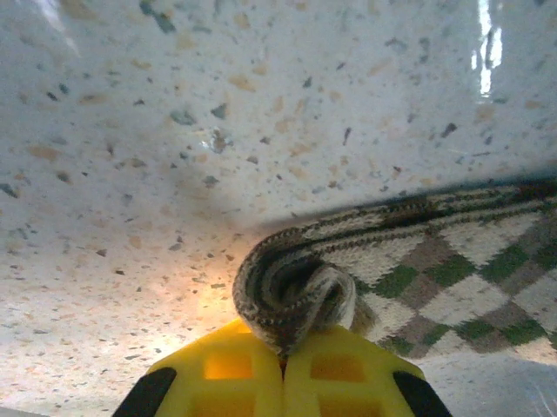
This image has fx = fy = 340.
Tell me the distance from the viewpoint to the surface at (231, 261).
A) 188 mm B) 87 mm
B) 87 mm

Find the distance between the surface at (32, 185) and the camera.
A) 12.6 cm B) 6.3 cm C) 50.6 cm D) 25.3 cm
B) 6.3 cm

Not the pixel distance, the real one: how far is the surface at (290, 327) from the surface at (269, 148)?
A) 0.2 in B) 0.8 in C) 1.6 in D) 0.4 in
C) 1.6 in

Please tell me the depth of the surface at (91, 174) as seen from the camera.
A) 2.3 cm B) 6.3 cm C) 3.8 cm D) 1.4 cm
B) 6.3 cm

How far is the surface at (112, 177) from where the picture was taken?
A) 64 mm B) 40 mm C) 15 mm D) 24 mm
A) 64 mm

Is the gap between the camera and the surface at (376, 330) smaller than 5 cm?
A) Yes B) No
B) No

